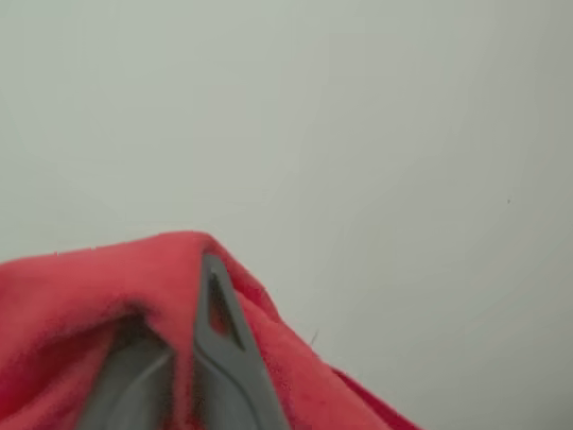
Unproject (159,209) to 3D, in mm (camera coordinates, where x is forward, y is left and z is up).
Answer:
(591, 148, 7)

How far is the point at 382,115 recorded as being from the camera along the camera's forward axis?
674 mm

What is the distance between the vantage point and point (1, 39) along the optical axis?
0.515 m

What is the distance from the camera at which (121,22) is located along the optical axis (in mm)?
557

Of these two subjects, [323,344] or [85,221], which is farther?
[323,344]

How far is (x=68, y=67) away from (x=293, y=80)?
25.9 cm

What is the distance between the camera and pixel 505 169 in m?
0.742

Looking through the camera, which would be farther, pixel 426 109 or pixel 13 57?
pixel 426 109

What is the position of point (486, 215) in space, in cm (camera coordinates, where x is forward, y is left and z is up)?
(74.1, -26.0, -0.1)

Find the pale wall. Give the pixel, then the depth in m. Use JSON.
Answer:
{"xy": [193, 26], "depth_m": 0.584}

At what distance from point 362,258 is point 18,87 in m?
0.459

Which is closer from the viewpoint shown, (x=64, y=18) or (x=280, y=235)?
(x=64, y=18)

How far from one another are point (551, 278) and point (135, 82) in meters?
0.627

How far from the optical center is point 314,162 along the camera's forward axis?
2.134ft

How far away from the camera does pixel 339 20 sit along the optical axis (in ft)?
2.105

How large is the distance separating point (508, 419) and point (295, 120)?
0.544 m

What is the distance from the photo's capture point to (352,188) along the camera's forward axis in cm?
67.1

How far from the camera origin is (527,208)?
762 millimetres
